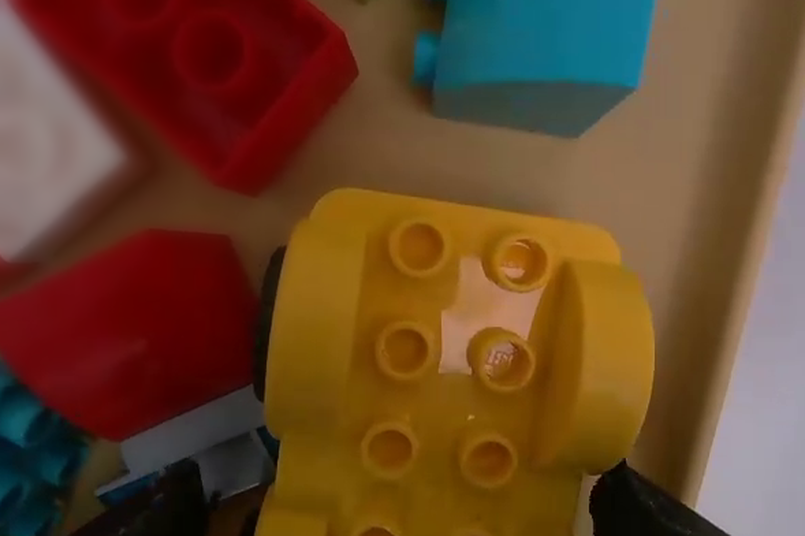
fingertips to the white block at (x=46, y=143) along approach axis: 29 mm.
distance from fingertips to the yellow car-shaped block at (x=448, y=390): 30 mm.
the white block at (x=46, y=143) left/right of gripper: Left.
